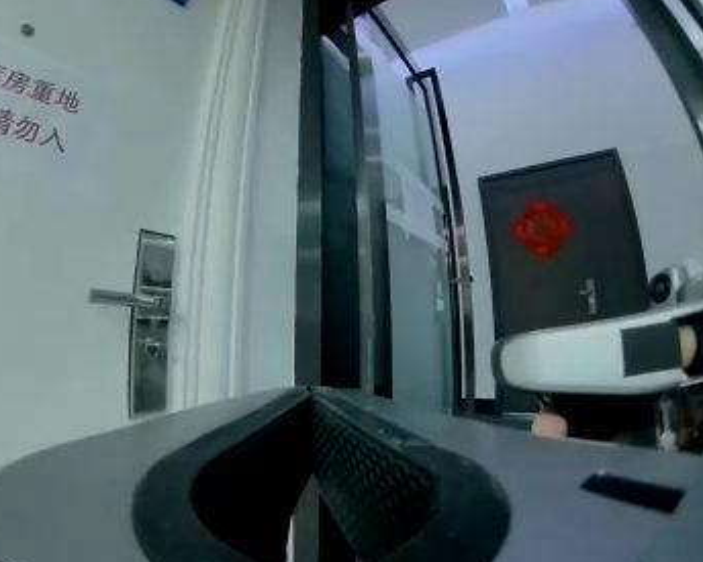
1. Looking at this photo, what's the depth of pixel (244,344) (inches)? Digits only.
24.0
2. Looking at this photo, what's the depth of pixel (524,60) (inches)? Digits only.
130.0
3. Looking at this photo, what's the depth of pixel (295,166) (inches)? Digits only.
32.0
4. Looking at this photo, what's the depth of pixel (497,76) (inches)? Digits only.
134.5
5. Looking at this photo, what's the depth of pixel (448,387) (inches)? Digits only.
49.2
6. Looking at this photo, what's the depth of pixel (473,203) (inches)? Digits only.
134.2
